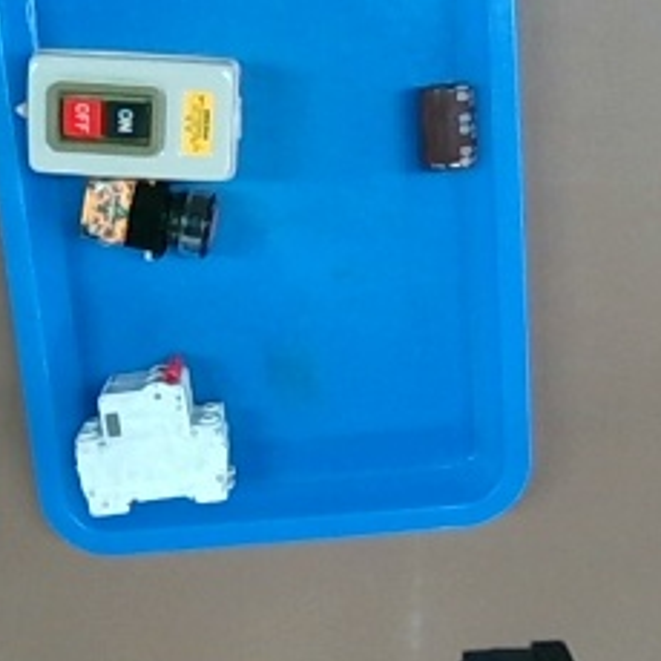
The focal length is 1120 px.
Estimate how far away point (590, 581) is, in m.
0.644
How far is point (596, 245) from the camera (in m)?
0.597
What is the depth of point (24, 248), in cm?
56.0
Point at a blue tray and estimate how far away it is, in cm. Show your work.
Location: (331, 418)
Opposite edges: (0, 242), (524, 199)
Size in the image = √((524 - 0)² + (242 - 199)²) = 526 px
Physical size ≈ 26.5 cm
Depth = focal length · physical size / size in the image = 1120 · 26.5 / 526 = 56.4 cm
